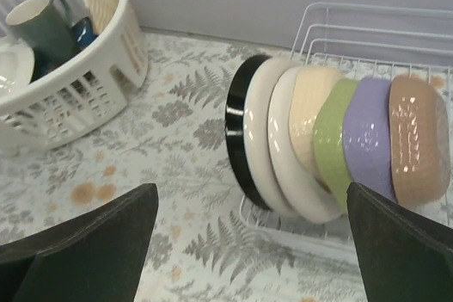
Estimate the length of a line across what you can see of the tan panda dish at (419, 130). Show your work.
Real span ≈ 12.6 cm
Opposite edges: (417, 79), (422, 204)
Span in pixels = √((422 - 417)² + (204 - 79)²) = 125 px
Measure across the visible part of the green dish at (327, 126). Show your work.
Real span ≈ 12.0 cm
Opposite edges: (330, 189), (337, 83)
Span in pixels = √((337 - 330)² + (189 - 83)²) = 106 px
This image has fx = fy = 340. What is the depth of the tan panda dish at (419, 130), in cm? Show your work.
Distance from the camera = focal length · real span / span in pixels = 340 · 12.6 / 125 = 34.3 cm
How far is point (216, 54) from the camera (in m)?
0.67
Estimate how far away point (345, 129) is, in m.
0.33
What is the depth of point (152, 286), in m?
0.46
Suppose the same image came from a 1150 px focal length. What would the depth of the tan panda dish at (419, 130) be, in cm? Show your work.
Distance from the camera = focal length · real span / span in pixels = 1150 · 12.6 / 125 = 115.9 cm
